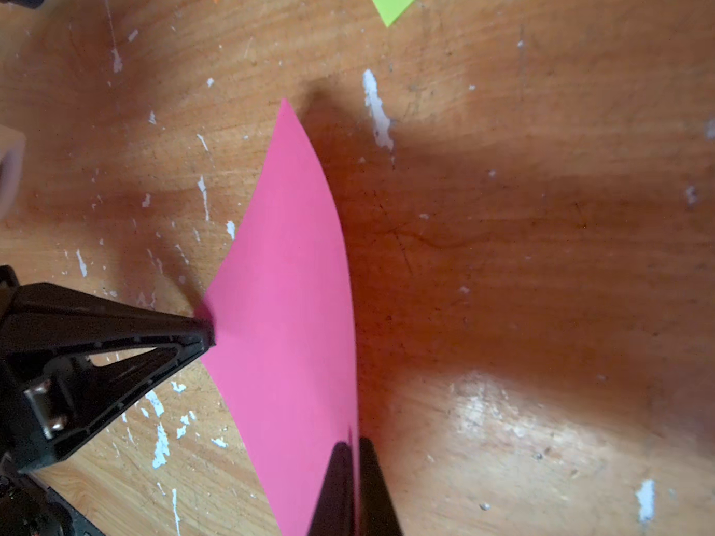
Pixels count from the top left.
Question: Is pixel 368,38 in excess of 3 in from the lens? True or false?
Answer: true

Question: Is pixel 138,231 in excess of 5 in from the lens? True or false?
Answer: true

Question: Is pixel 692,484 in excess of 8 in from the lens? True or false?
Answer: false

